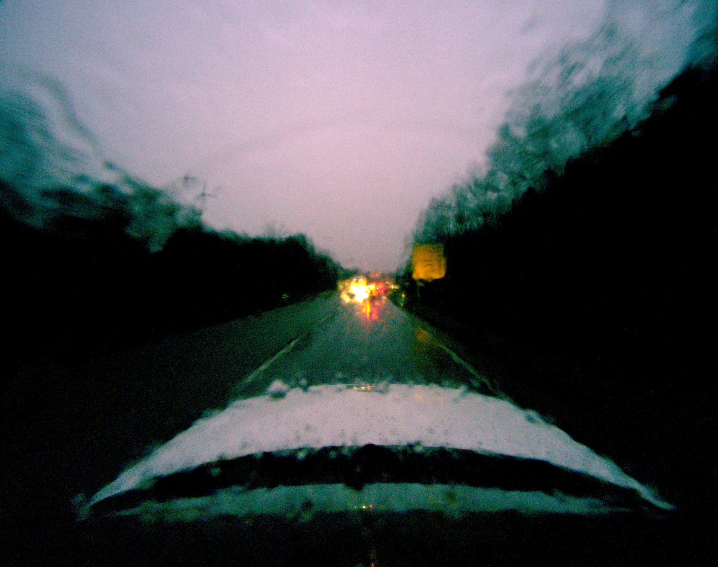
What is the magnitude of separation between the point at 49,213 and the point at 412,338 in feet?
62.9

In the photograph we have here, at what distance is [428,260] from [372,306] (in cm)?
1094

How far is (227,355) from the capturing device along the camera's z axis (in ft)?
19.6

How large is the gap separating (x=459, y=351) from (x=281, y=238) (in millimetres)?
33937

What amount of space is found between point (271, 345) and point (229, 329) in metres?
3.32

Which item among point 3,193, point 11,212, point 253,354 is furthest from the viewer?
point 11,212

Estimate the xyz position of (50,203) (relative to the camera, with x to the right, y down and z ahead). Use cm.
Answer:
(-1172, -291, 1003)

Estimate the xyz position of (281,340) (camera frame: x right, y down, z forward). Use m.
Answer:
(-2.28, 1.60, 7.43)

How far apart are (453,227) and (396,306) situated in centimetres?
694

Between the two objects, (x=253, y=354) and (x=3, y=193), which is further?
(x=3, y=193)

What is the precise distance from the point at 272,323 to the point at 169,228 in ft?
36.3

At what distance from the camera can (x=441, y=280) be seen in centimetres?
1959

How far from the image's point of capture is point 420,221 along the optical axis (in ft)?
63.8

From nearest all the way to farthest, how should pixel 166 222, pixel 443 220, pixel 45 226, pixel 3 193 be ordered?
1. pixel 3 193
2. pixel 45 226
3. pixel 166 222
4. pixel 443 220

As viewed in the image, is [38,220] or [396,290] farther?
[396,290]

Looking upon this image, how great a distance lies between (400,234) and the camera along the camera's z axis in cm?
1970

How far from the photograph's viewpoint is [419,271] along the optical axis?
64.6 feet

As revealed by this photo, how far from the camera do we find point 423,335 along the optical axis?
64.6ft

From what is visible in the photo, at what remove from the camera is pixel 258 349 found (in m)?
6.30

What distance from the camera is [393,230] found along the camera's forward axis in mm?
19784

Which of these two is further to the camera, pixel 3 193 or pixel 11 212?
pixel 11 212

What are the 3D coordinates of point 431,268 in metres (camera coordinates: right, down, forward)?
(4.93, -0.94, 19.64)

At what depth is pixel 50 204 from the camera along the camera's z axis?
33.0 feet
